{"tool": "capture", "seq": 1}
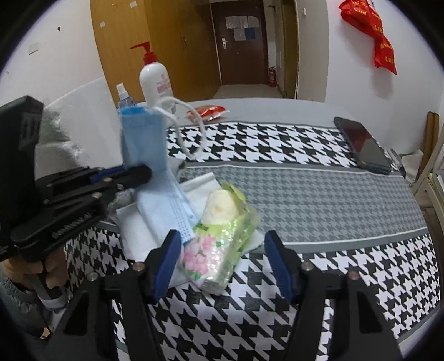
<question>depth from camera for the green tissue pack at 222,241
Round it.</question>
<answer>The camera is 0.12 metres from the green tissue pack at 222,241.</answer>
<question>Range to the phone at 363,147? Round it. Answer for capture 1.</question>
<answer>About 0.21 metres.</answer>
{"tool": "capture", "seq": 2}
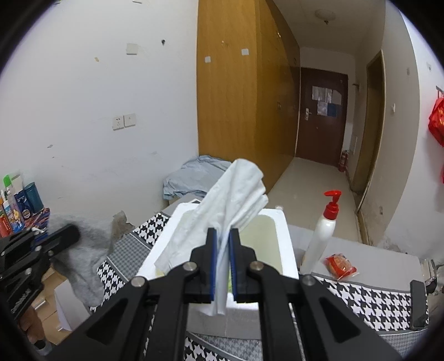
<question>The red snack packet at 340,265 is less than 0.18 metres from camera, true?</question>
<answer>No.</answer>
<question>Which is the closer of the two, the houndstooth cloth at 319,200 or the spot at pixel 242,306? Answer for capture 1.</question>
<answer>Pretty sure it's the spot at pixel 242,306.</answer>
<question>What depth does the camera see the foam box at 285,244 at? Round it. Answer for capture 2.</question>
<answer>0.20 metres, roughly.</answer>
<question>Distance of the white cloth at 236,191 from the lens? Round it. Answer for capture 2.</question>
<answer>Depth: 0.12 metres.</answer>
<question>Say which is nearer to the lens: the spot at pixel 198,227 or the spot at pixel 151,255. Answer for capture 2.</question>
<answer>It's the spot at pixel 198,227.</answer>
